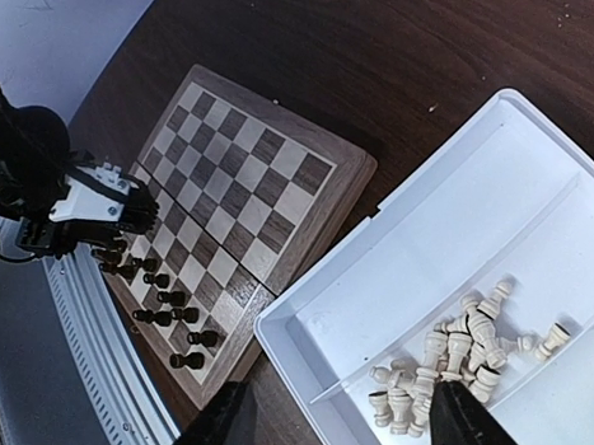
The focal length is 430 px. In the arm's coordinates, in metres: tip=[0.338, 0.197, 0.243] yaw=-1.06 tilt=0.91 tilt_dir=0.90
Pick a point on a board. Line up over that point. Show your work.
Board: at (255, 187)
Where the gripper would land: (481, 361)
Offset right in the image ~ -0.189 m
Offset up in the image ~ 0.162 m
Image right, in the arm's axes = (cos(yaw), sin(yaw)) = (cos(-1.06), sin(-1.06)) = (0.489, -0.872)
Image up, in the arm's axes = (-sin(yaw), cos(yaw)) = (0.872, 0.489)
Move = offset right * image right + offset up * image up = -0.189 * (0.489, -0.872) + 0.162 * (0.872, 0.489) = (0.049, 0.244) m
New position = tip + move = (0.338, 0.197) + (0.049, 0.244) = (0.387, 0.441) m
Length of the move = sqrt(0.049**2 + 0.244**2) = 0.249 m
Lined up already (within 0.02 m)? 0.249 >= 0.02, so no
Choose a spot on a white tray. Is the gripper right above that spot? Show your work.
White tray: at (509, 200)
Where the gripper would land: (481, 361)
Offset right in the image ~ 0.031 m
Offset up in the image ~ 0.115 m
Image right, in the arm's axes = (cos(yaw), sin(yaw)) = (cos(-1.06), sin(-1.06)) = (0.489, -0.872)
Image up, in the arm's axes = (-sin(yaw), cos(yaw)) = (0.872, 0.489)
Move = offset right * image right + offset up * image up = 0.031 * (0.489, -0.872) + 0.115 * (0.872, 0.489) = (0.115, 0.029) m
New position = tip + move = (0.338, 0.197) + (0.115, 0.029) = (0.453, 0.226) m
Length of the move = sqrt(0.115**2 + 0.029**2) = 0.119 m
Lined up (within 0.02 m)? 0.119 >= 0.02, so no
